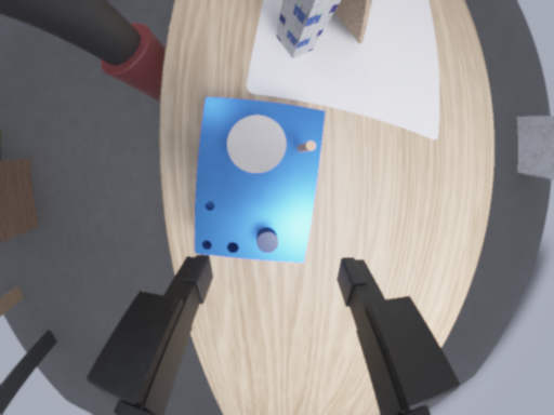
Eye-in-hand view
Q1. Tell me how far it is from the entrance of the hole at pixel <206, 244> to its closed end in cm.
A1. 1.8

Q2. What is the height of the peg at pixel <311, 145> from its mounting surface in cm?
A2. 4.2

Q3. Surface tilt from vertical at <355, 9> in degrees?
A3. 26

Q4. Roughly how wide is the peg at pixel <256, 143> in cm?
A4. 4.9

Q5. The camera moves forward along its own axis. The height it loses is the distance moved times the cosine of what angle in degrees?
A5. 13

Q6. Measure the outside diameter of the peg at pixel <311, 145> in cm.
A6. 0.8

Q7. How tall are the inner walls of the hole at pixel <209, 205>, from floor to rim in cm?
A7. 1.2

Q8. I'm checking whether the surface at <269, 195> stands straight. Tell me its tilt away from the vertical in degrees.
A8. 90

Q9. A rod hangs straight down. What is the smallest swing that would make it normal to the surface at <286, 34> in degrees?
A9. 90

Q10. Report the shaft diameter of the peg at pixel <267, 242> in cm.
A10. 2.1

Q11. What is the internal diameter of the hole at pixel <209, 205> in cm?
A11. 1.0

